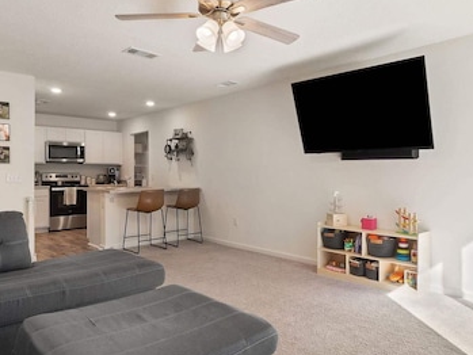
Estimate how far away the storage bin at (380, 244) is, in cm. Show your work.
Opposite edges: (366, 246), (397, 246)
Real size ≈ 30.4 cm
Size in the image = 397 - 366 = 31 px
Focal length ≈ 380 px
Distance = focal length * real size / size in the image = 380 * 30.4 / 31 = 372.6 cm
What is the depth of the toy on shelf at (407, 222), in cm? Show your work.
Opposite edges: (406, 208), (406, 234)
Real size ≈ 25.9 cm
Size in the image = 234 - 208 = 26 px
Distance = focal length * real size / size in the image = 380 * 25.9 / 26 = 378.5 cm
